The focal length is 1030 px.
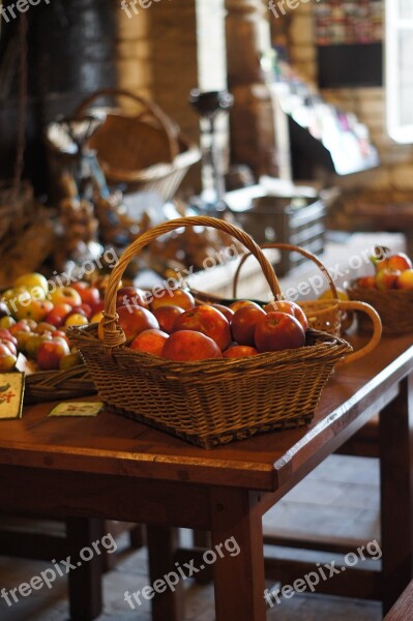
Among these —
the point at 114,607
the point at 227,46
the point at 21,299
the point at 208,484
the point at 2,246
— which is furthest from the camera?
the point at 227,46

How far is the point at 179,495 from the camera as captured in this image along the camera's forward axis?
6.15ft

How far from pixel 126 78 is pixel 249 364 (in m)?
4.91

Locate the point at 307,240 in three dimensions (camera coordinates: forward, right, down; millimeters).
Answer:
(5195, 512, -353)

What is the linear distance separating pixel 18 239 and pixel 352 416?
2584 mm

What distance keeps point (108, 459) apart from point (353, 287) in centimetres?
111

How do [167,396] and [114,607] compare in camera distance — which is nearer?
[167,396]

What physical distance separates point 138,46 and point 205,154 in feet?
2.62

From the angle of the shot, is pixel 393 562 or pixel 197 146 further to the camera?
pixel 197 146

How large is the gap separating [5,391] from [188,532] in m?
1.87

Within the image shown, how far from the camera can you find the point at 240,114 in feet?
23.0

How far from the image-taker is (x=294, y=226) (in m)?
4.94

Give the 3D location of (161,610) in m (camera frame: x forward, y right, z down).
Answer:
(3.01, -0.13, 0.88)

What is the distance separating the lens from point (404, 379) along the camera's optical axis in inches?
106

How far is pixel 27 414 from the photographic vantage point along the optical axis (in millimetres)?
2146

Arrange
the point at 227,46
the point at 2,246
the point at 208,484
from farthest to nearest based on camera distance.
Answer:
the point at 227,46 > the point at 2,246 > the point at 208,484

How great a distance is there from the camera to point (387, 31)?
839 centimetres

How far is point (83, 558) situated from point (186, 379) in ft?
4.77

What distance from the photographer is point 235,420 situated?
186cm

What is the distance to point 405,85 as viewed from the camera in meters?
8.62

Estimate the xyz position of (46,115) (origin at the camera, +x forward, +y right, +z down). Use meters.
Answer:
(5.59, -0.87, -1.06)

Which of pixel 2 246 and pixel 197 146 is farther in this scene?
pixel 197 146

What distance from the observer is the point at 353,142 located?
27.2 feet
